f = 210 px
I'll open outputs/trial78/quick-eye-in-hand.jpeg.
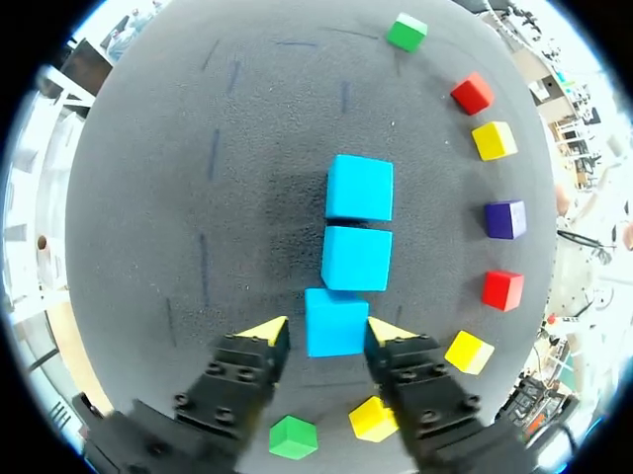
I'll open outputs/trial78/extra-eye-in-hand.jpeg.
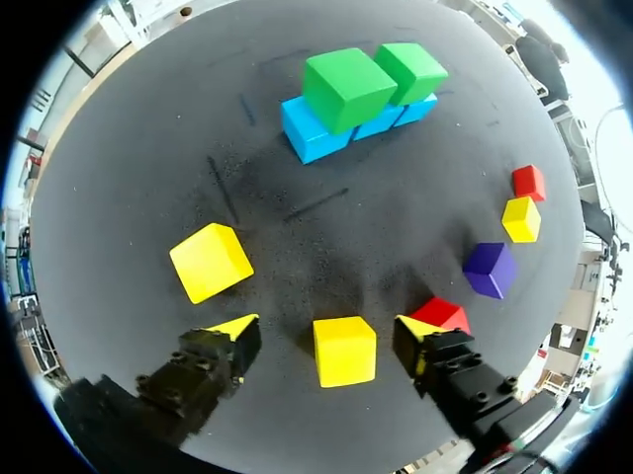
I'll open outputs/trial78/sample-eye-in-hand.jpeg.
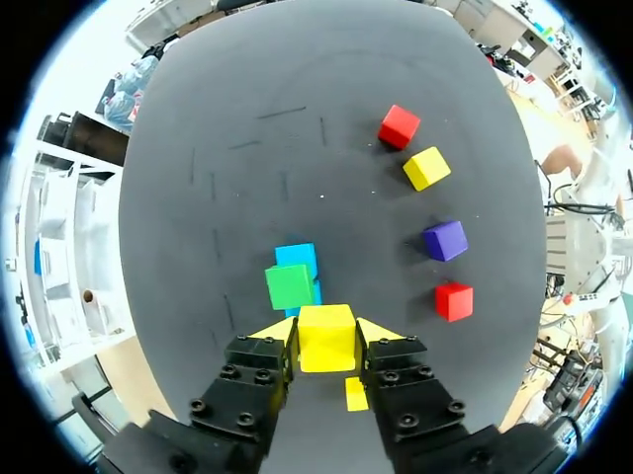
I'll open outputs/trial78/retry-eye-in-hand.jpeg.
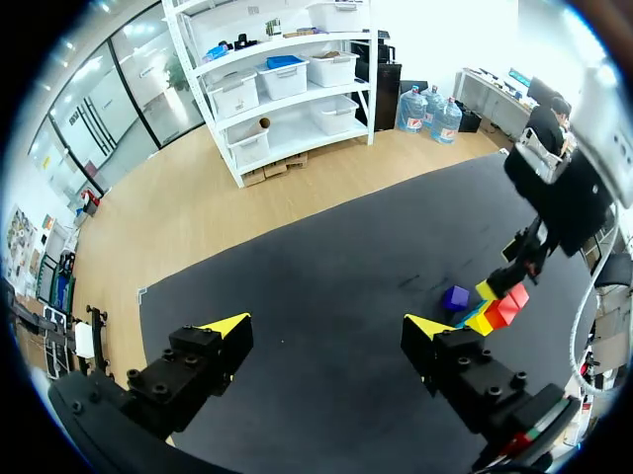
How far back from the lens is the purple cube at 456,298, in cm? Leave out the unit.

26.1

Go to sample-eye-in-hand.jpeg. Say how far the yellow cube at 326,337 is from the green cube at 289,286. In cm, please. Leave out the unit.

5.3

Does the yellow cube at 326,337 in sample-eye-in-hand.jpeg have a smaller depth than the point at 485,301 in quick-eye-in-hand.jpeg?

Yep.

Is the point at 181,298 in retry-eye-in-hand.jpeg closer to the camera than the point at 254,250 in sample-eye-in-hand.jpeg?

Nope.

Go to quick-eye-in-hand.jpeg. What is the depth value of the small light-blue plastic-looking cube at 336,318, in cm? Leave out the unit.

9.6

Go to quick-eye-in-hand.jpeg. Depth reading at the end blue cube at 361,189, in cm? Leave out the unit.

9.6

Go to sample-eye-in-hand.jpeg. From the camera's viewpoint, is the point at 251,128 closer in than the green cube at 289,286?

Nope.

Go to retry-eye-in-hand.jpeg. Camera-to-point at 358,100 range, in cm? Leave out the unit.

137.0

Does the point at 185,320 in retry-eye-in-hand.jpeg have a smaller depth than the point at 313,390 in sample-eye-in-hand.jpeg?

Nope.

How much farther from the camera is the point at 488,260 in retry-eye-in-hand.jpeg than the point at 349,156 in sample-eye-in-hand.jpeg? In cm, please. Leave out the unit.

11.4

